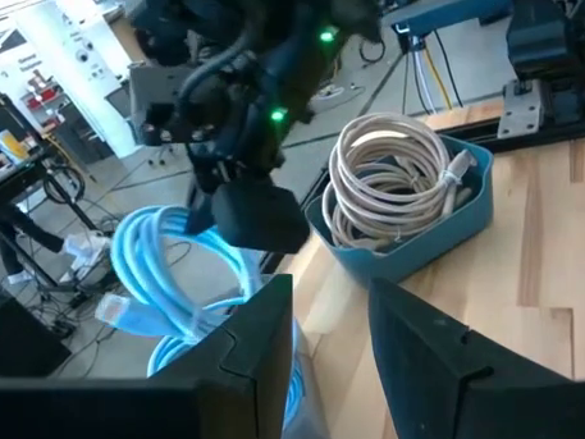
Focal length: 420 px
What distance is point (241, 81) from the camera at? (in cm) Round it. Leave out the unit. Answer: 27
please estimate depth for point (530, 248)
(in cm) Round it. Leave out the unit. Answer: 42
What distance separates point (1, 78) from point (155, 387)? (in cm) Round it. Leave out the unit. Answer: 502
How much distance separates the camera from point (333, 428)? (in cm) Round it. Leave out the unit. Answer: 36
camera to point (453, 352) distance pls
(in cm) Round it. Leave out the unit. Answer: 7
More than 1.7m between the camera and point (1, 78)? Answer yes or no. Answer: yes
